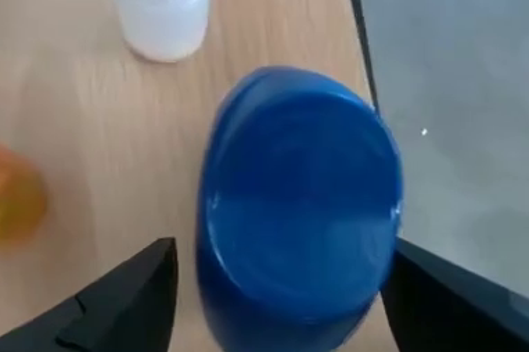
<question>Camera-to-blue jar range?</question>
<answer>About 3.0 in.</answer>
